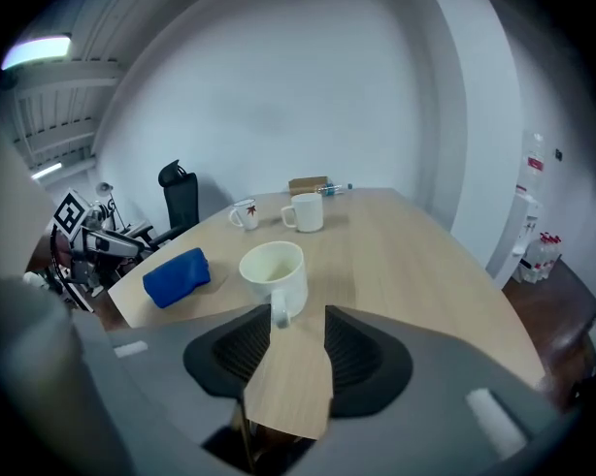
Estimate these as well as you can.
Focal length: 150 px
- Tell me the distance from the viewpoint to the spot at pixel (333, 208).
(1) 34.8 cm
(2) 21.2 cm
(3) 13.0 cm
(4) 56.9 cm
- (4) 56.9 cm
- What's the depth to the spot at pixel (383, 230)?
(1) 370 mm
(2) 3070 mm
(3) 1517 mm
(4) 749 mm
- (1) 370 mm
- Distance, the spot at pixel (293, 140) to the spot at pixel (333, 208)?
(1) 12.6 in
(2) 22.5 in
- (2) 22.5 in
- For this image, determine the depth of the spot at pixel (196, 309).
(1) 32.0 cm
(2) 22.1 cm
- (2) 22.1 cm
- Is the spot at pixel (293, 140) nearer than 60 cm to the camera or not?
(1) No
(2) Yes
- (1) No
